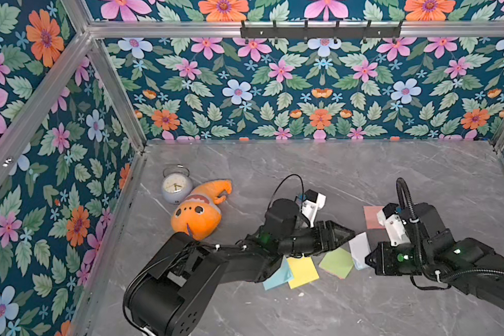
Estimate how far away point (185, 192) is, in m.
1.044
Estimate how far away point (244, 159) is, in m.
1.185
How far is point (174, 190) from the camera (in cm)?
105.4
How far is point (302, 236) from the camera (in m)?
0.805
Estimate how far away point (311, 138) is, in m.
1.259
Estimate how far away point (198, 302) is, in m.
0.489
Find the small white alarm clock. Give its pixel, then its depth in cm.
(177, 185), 106.4 cm
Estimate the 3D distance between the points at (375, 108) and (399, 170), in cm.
20.6
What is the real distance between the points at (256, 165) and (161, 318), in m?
0.719
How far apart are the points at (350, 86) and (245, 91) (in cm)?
31.4
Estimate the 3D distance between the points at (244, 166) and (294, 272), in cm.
39.1
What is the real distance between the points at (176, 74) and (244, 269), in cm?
67.1
